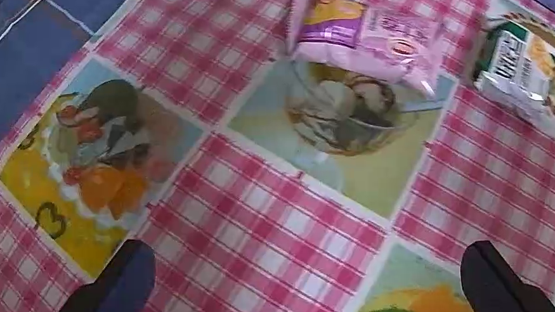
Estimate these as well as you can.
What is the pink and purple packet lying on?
The checked tablecloth.

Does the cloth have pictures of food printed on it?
Yes, it does.

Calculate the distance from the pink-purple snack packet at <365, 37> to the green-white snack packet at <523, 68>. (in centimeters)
about 12.2 centimetres

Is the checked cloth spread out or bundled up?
The checked cloth is spread out flat.

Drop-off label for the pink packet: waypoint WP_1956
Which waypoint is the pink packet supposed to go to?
The pink packet should go to waypoint WP_1956.

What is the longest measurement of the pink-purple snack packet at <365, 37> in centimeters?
about 11.0 centimetres

